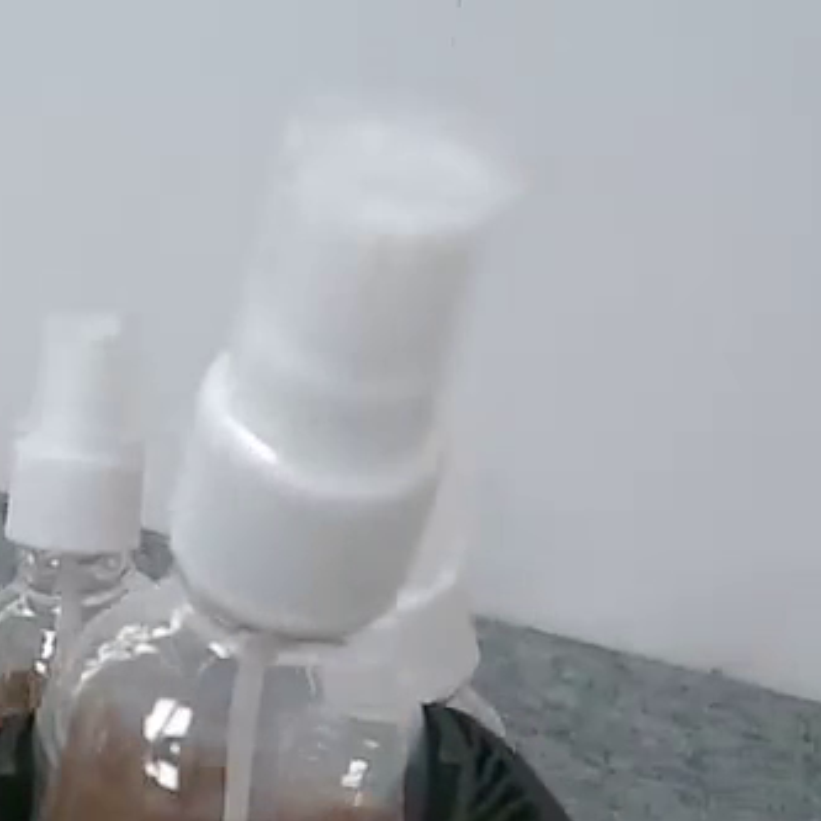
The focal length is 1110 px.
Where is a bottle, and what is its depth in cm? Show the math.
Pixel: (72, 523)
Edges: (6, 514), (136, 543)
Size in the image = √((136 - 6)² + (543 - 514)²) = 133 px
True size ≈ 2.3 cm
Distance from the camera = focal length · true size / size in the image = 1110 · 2.3 / 133 = 19.2 cm
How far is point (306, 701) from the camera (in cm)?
11.2
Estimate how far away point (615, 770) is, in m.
0.309
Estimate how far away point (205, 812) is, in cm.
11.5
